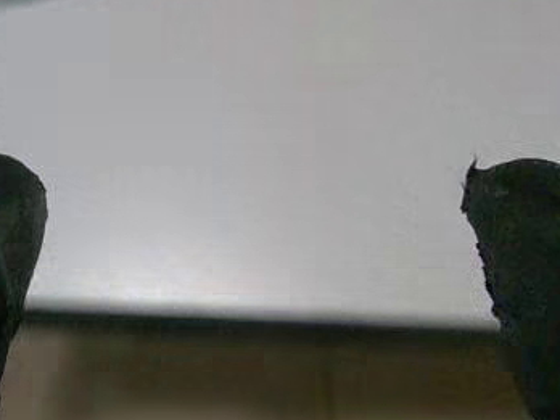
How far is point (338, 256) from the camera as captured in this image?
0.758ft

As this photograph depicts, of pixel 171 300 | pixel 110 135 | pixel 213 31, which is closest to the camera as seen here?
pixel 171 300

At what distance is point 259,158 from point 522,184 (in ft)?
0.59

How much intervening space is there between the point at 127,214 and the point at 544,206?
174 millimetres

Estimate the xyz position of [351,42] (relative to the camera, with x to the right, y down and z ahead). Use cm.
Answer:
(3.7, -8.7, 33.7)

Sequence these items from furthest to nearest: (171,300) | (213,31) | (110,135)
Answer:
(213,31) > (110,135) > (171,300)

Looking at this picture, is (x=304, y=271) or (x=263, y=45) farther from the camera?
(x=263, y=45)

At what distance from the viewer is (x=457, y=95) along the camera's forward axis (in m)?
0.31

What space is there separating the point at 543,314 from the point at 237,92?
22.8 cm

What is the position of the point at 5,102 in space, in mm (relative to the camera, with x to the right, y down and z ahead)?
(-124, -48, 281)

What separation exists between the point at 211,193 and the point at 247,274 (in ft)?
0.13

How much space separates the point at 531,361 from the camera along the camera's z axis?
8.8 cm

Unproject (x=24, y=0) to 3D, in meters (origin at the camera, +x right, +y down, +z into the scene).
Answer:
(-0.146, -0.119, 0.350)

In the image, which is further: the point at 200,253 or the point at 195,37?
the point at 195,37

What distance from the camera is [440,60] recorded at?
331 millimetres

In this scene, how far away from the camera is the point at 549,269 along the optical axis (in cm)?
8.4

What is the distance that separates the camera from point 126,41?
0.33 metres

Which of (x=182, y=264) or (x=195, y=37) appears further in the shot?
(x=195, y=37)

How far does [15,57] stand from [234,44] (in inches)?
4.38

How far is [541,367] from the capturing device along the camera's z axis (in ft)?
0.28

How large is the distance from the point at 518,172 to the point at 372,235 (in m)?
0.15

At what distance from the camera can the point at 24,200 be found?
90 mm

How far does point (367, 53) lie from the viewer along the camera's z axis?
330 millimetres
